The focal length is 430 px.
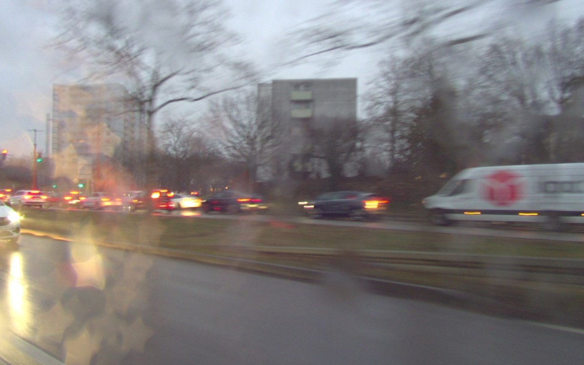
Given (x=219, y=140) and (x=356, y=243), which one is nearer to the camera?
(x=356, y=243)

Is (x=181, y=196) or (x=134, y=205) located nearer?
(x=134, y=205)

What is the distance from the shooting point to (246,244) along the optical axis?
12.0m

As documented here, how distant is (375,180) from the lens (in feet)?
136

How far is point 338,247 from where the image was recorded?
1102cm

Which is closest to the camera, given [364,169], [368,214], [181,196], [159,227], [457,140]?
[159,227]

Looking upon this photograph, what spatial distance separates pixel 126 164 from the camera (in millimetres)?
61309

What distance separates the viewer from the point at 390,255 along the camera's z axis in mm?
10074

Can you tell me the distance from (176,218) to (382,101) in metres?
39.9

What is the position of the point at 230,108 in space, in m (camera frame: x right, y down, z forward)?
(-6.48, -7.65, 45.25)

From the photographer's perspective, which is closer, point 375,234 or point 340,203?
point 375,234

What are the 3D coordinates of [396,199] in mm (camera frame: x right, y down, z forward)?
(8817, 1401, 37211)

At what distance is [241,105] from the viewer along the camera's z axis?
45.9 metres

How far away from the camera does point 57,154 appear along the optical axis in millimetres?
57271

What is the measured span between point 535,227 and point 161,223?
15070 mm

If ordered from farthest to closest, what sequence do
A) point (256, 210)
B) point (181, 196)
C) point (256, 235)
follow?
1. point (181, 196)
2. point (256, 210)
3. point (256, 235)

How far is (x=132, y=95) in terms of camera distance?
684 inches

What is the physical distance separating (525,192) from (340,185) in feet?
84.2

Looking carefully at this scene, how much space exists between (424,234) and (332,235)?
101 inches

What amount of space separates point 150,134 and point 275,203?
89.5 feet

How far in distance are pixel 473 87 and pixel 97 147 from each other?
51.1m

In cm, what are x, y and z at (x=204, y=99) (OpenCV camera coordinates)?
(-385, -352, 1866)

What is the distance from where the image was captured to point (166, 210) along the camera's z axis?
29126 mm
